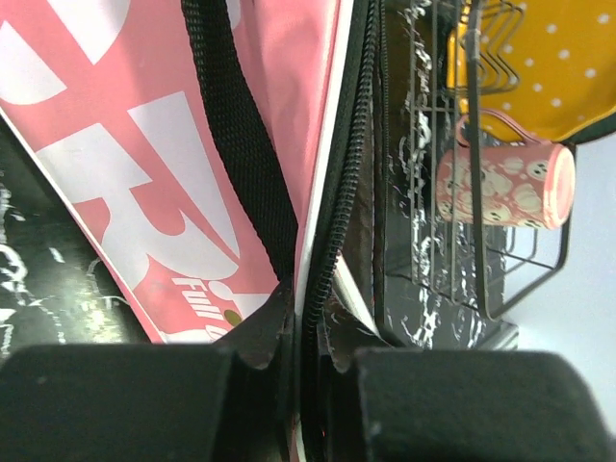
Of the spot at pixel (x=66, y=46) and the spot at pixel (x=541, y=17), the more distant from the viewpoint is the spot at pixel (x=541, y=17).
Of the two, the spot at pixel (x=545, y=33) and the spot at pixel (x=493, y=290), the farther is the spot at pixel (x=493, y=290).
The estimated depth of the spot at pixel (x=330, y=328) from the camera is 4 inches.
The camera depth at the spot at pixel (x=541, y=96) is 15 inches.
The spot at pixel (x=420, y=20) appears at a camera distance of 16 inches.
